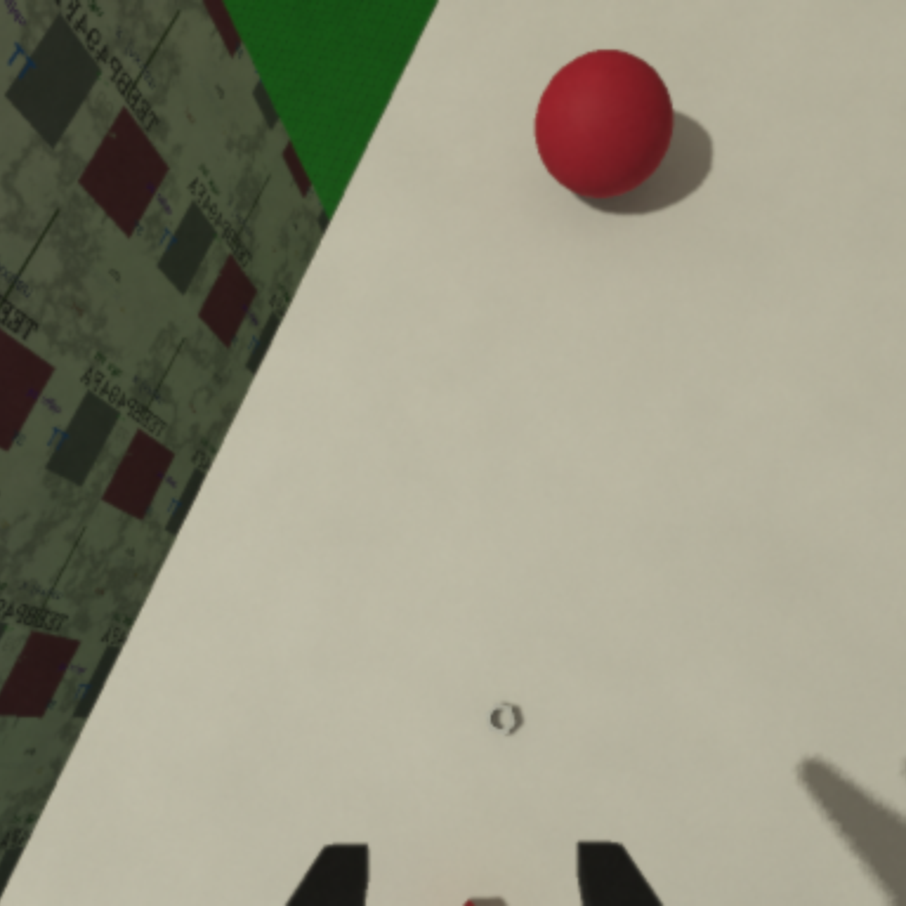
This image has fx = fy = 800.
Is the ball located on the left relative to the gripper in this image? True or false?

False

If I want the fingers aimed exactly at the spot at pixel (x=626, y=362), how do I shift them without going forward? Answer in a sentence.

The offset is 0.063 m to the right and 0.037 m up.

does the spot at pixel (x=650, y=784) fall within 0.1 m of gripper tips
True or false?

False

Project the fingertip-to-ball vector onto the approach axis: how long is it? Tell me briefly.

Close to 0.234 m.

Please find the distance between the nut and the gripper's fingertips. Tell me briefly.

Around 0.174 m, I'd say.

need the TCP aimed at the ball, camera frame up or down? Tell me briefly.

The gripper should go up.

